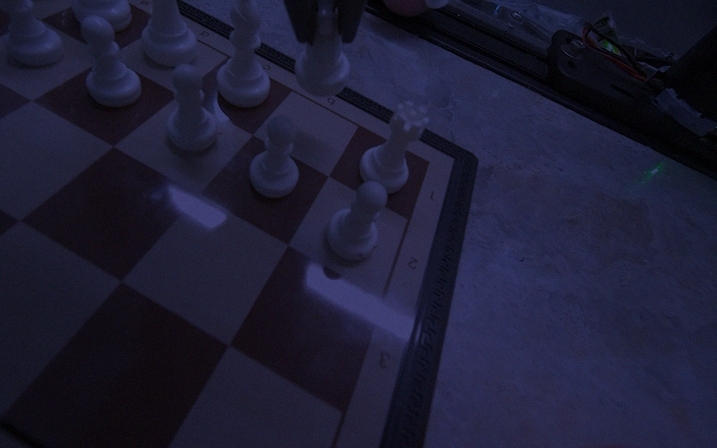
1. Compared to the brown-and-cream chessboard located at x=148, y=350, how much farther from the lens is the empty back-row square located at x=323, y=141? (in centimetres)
about 5.2cm
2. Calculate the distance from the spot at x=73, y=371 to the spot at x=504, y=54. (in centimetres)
about 27.3cm
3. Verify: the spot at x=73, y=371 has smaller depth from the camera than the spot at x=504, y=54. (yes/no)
yes
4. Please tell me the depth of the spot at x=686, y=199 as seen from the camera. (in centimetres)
about 20.7cm
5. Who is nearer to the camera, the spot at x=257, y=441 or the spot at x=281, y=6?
the spot at x=257, y=441
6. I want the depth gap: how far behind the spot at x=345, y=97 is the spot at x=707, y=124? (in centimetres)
about 7.7cm
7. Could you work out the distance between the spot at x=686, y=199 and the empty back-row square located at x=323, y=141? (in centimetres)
about 21.4cm
